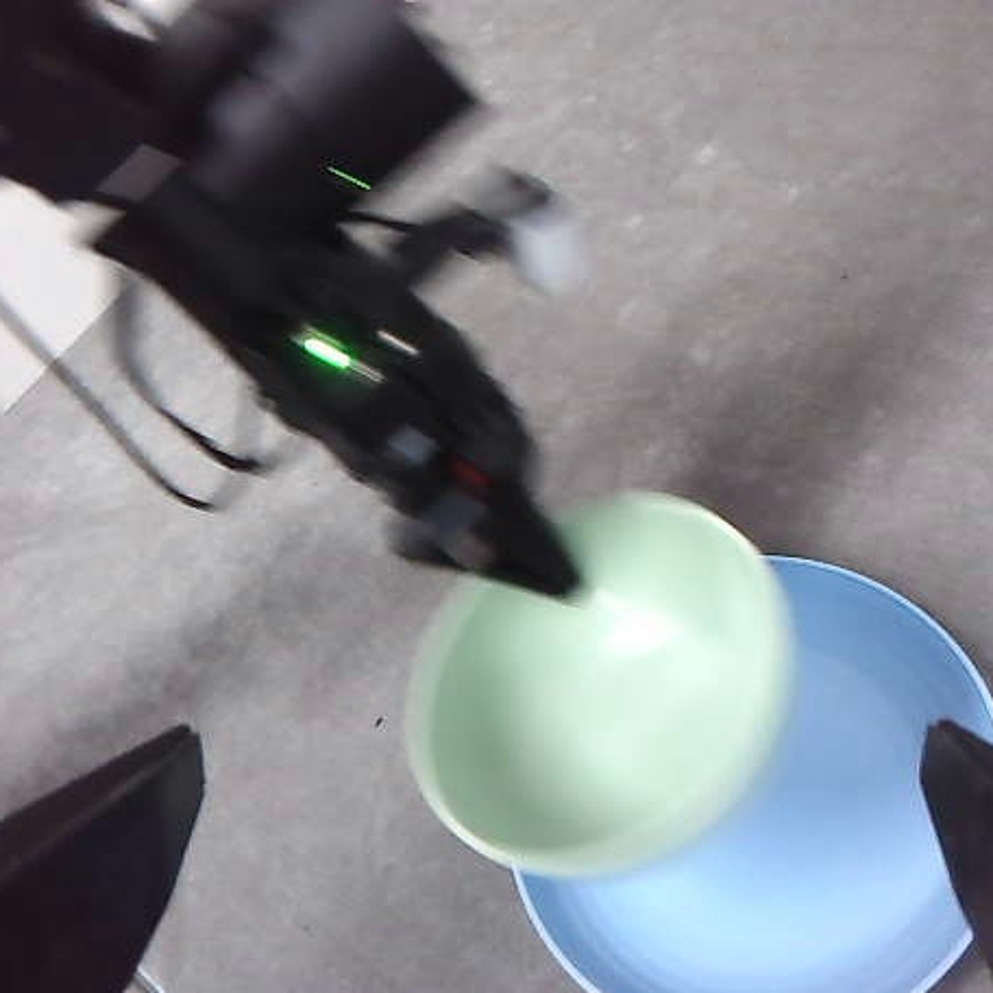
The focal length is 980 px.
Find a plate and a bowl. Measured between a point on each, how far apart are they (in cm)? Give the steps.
Plate: at (828, 874), depth: about 37.5 cm
Bowl: at (599, 687), depth: about 37.0 cm
Difference in the image plane: about 11.3 cm
Depth difference = 37.5 - 37.0 = 0.5 cm
Total distance = sqrt(difference in the image plane^2 + depth difference^2) = sqrt(11.3^2 + 0.5^2) = 11.3 cm
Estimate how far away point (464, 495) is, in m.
0.326
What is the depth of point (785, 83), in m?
0.674
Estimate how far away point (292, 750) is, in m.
0.497
